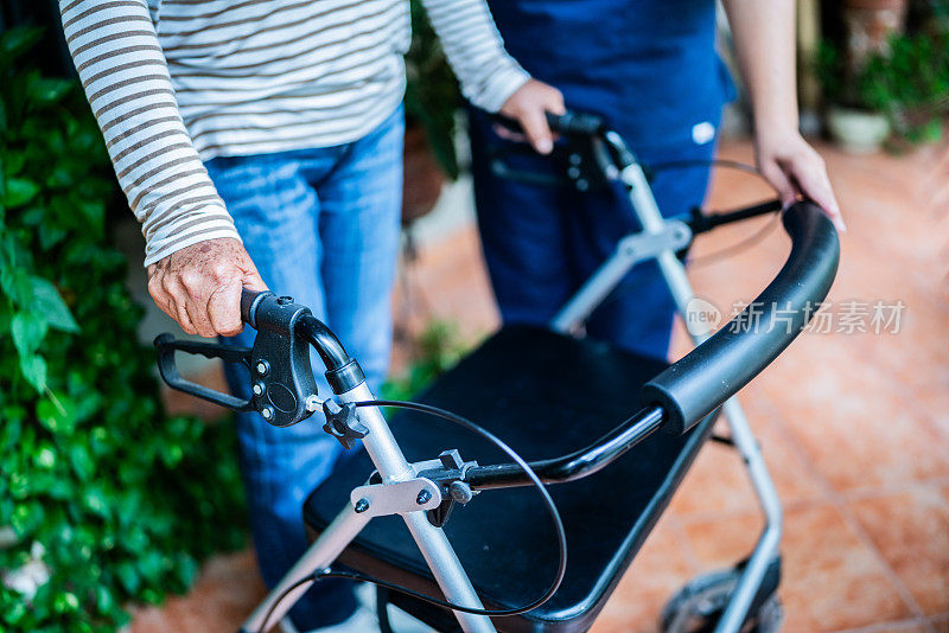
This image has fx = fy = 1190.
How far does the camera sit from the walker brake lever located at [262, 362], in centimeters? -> 100.4 centimeters
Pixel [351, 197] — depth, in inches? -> 52.5 inches
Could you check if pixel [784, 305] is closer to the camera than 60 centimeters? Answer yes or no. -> No
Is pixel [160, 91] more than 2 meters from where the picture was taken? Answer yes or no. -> No
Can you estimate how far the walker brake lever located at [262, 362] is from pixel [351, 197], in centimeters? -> 37.5 centimeters
